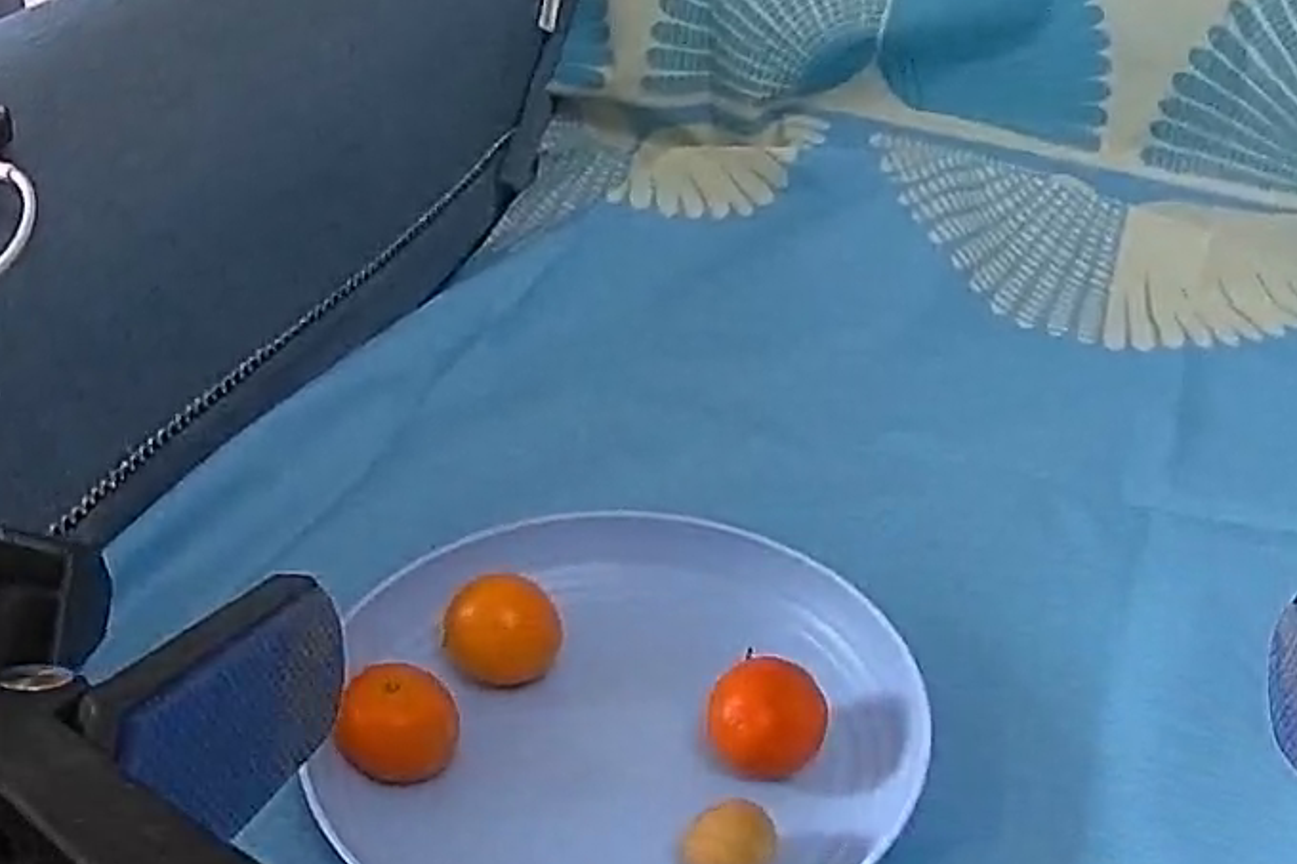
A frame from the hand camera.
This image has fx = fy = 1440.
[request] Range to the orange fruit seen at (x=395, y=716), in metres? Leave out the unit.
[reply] 0.401
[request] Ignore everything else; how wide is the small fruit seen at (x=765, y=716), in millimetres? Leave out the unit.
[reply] 37
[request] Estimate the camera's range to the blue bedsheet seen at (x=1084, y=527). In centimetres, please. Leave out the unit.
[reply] 54.2
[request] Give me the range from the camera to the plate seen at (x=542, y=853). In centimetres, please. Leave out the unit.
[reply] 38.9
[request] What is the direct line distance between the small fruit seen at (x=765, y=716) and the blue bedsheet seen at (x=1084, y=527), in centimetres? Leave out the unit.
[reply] 17.8
